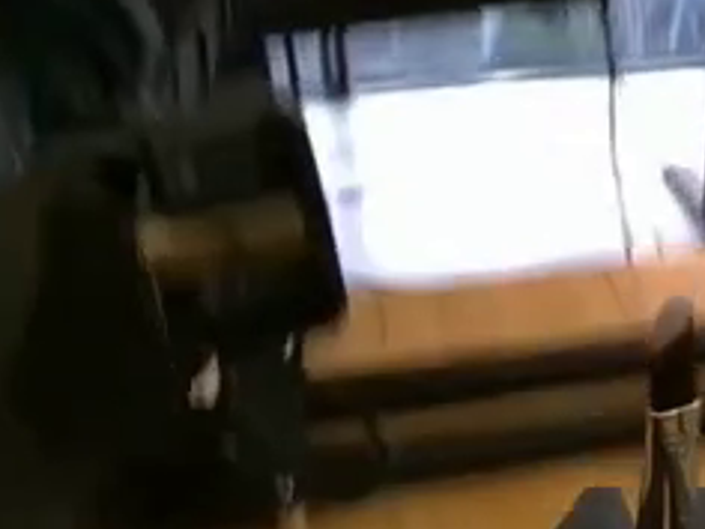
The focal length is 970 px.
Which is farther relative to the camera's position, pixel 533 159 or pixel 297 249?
pixel 533 159

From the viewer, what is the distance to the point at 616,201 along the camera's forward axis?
2595 millimetres

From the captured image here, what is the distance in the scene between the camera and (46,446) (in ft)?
0.610

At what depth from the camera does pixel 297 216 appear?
21.0 centimetres

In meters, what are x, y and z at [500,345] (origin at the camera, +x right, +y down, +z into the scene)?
(0.077, 0.041, 0.496)

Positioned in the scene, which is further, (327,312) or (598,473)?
(598,473)

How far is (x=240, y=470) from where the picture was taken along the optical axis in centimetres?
41.5

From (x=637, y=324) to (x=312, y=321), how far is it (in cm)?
31.6

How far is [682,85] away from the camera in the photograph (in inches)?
131.77

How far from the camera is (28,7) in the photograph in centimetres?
29.9

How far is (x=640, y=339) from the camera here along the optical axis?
480 millimetres

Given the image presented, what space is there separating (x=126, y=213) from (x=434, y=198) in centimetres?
255.4

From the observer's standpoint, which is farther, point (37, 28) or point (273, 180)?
point (37, 28)

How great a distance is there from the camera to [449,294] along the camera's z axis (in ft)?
1.834

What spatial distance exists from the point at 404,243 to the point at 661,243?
650mm

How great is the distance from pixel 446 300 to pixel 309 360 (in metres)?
0.094

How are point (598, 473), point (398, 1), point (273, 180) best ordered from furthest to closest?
point (398, 1) → point (598, 473) → point (273, 180)

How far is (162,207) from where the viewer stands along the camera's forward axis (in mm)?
204

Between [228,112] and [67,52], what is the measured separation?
128 mm

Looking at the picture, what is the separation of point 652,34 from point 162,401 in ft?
10.737

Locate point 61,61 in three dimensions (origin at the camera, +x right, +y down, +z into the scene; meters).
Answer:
(-0.081, -0.058, 0.310)

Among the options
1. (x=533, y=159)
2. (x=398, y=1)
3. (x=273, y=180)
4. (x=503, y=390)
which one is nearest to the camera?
(x=273, y=180)

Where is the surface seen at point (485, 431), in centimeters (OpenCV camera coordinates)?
(6.0, 7.5, 43.3)
